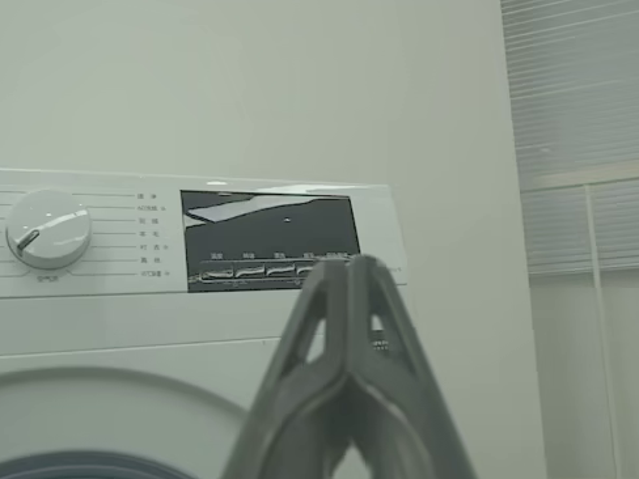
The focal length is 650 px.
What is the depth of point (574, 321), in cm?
180.0
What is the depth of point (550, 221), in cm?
181.4
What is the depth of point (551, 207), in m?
1.810
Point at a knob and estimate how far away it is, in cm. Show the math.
Position in the image: (47, 225)
Edge pixels: (49, 190), (49, 268)
Size in the image = 268 - 190 = 78 px
Physical size ≈ 5.6 cm
Distance = focal length · physical size / size in the image = 650 · 5.6 / 78 = 46.7 cm
